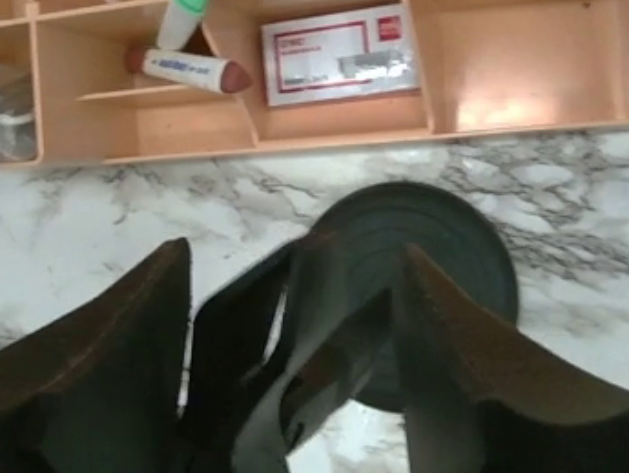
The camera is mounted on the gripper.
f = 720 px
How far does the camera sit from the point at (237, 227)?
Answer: approx. 375 millimetres
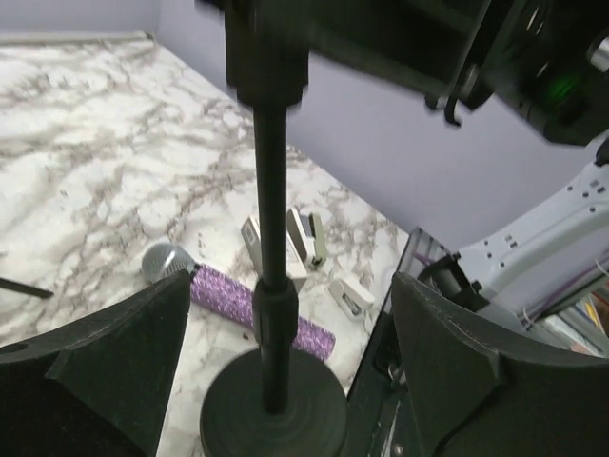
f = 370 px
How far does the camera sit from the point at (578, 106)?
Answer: approx. 215 millimetres
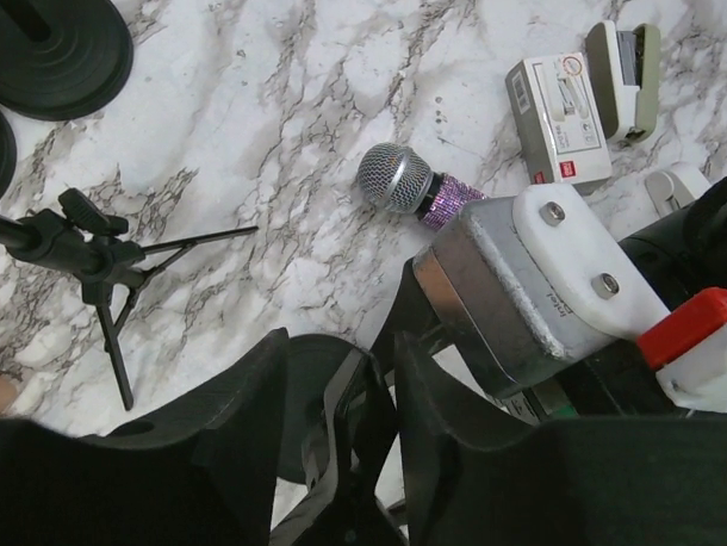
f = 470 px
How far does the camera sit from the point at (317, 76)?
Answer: approx. 385 millimetres
